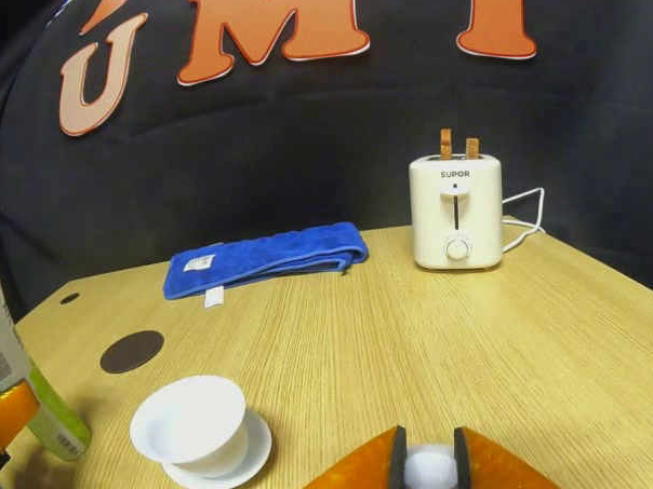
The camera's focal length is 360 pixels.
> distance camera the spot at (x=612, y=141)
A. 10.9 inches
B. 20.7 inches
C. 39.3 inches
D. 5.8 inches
B.
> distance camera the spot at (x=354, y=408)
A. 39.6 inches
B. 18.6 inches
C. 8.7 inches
C.
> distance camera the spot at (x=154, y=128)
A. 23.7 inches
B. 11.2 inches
A.
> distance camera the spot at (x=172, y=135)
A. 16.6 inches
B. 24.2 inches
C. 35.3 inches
B.
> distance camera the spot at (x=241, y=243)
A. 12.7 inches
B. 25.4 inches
B.
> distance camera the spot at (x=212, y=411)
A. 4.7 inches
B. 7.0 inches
B.
